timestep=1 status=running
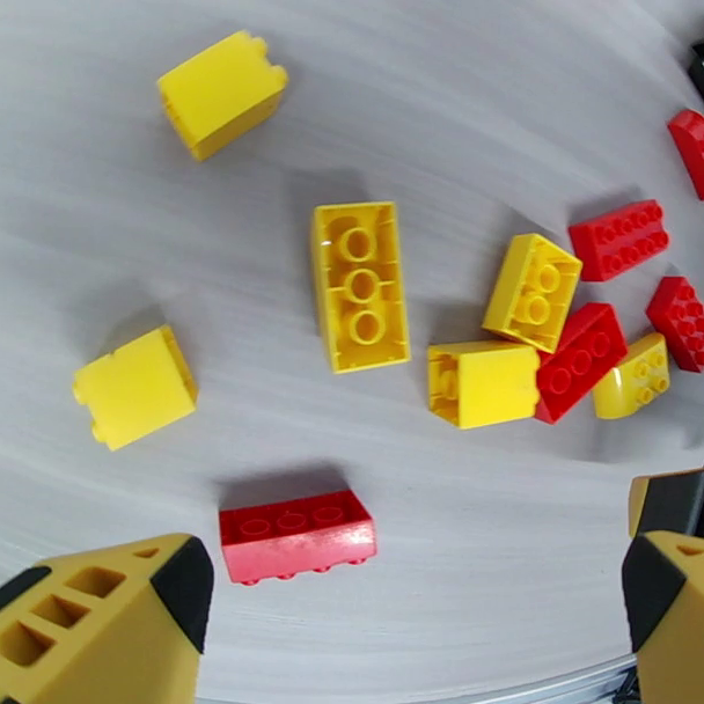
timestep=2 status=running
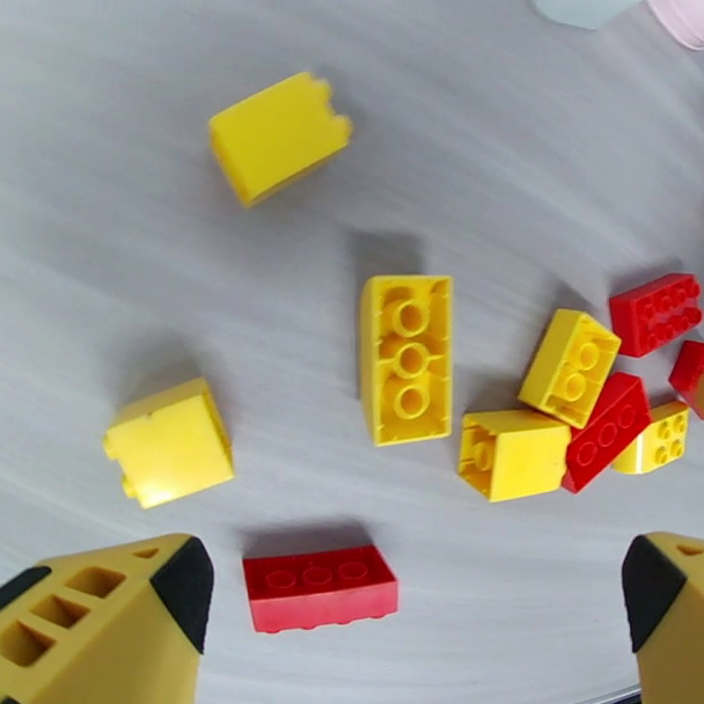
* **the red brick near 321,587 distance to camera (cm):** 18
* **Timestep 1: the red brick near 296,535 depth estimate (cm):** 18
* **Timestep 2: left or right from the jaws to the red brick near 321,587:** left
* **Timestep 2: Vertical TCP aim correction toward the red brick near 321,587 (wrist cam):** down
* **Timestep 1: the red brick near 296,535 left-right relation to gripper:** left
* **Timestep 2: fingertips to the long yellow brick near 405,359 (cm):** 11
